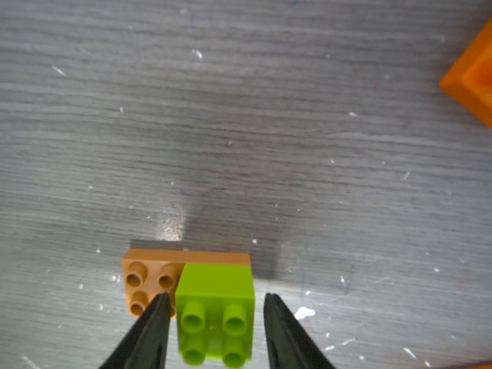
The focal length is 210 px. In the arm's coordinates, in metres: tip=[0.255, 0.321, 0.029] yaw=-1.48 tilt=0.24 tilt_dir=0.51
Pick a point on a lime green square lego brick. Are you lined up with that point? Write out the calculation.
Lime green square lego brick: pixel (216, 288)
Going straight down, the gripper lands at: (225, 303)
Offset right in the picture ≈ -0.004 m
Offset up in the picture ≈ 0.011 m
Picture right, in the arm's axes = (cos(yaw), sin(yaw)) = (cos(-1.48), sin(-1.48)) = (0.091, -0.996)
Picture up, in the arm's axes = (-sin(yaw), cos(yaw)) = (0.996, 0.091)
Move = offset right × picture right + offset up × picture up = -0.004 × (0.091, -0.996) + 0.011 × (0.996, 0.091) = (0.011, 0.005) m
New position = tip + move = (0.255, 0.321) + (0.011, 0.005) = (0.266, 0.326) m
Distance to move = √(0.011² + 0.005²) = 0.012 m
Lined up (within 0.02 m)? 0.012 < 0.02, so yes
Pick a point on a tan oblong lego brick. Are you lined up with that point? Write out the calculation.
Tan oblong lego brick: pixel (152, 268)
Going straight down, the gripper lands at: (225, 303)
Offset right in the picture ≈ -0.036 m
Offset up in the picture ≈ 0.011 m
Picture right, in the arm's axes = (cos(yaw), sin(yaw)) = (cos(-1.48), sin(-1.48)) = (0.091, -0.996)
Picture up, in the arm's axes = (-sin(yaw), cos(yaw)) = (0.996, 0.091)
Move = offset right × picture right + offset up × picture up = -0.036 × (0.091, -0.996) + 0.011 × (0.996, 0.091) = (0.008, 0.037) m
New position = tip + move = (0.255, 0.321) + (0.008, 0.037) = (0.263, 0.358) m
Distance to move = √(0.008² + 0.037²) = 0.038 m
Lined up (within 0.02 m)? 0.038 ≥ 0.02, so no
